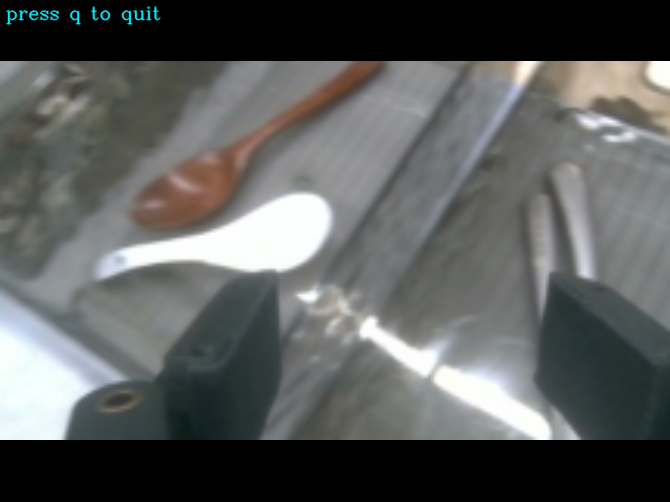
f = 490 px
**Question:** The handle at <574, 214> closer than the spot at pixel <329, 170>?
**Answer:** yes

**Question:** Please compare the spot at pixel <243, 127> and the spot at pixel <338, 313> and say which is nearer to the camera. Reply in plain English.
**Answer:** Of the spot at pixel <243, 127> and the spot at pixel <338, 313>, the lower depth value goes to the spot at pixel <338, 313>.

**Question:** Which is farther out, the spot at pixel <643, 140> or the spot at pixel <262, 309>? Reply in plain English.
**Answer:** Out of the spot at pixel <643, 140> and the spot at pixel <262, 309>, the one further from the camera is the spot at pixel <643, 140>.

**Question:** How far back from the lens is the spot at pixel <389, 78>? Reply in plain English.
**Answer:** In camera coordinates, the spot at pixel <389, 78> has a depth of 315 mm.

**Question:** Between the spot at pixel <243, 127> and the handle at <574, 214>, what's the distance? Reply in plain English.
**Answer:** The spot at pixel <243, 127> and the handle at <574, 214> are 203 mm apart.

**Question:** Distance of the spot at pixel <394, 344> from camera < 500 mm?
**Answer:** yes

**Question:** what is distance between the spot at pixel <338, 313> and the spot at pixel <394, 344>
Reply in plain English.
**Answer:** The spot at pixel <338, 313> and the spot at pixel <394, 344> are 50 mm apart.

